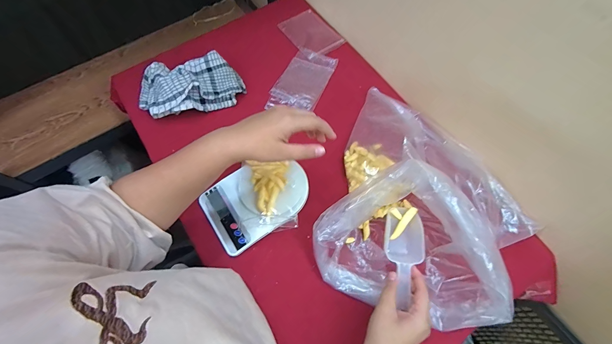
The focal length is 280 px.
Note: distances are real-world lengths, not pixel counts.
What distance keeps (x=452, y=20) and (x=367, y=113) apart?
0.438 meters

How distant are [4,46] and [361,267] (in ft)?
4.283

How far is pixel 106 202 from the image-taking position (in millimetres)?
315

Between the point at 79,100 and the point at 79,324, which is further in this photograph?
the point at 79,100

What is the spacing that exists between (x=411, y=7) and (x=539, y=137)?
45.8 centimetres

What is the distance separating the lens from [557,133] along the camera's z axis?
661mm

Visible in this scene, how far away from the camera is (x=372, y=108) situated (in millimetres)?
551

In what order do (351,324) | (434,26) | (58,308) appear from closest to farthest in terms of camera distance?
1. (58,308)
2. (351,324)
3. (434,26)

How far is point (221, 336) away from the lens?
26.4 centimetres

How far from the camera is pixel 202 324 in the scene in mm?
253

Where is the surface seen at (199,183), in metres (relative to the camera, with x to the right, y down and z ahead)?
(-0.140, 0.016, 0.371)

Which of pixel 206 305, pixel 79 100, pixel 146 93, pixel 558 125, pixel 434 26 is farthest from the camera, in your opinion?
pixel 79 100

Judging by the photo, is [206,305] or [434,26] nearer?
[206,305]

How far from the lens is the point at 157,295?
0.238m

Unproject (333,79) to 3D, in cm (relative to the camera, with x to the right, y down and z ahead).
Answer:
(6.1, -20.6, 62.6)

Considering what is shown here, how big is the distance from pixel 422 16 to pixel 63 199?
2.780 feet

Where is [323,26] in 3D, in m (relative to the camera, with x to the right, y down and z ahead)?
(0.044, -0.360, 0.697)

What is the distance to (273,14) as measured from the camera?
67.6 centimetres

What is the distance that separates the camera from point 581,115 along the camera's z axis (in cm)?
62.3

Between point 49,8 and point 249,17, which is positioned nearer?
point 249,17

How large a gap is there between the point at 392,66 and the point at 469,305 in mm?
636

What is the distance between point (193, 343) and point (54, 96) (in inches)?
38.11

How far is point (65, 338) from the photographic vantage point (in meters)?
0.175
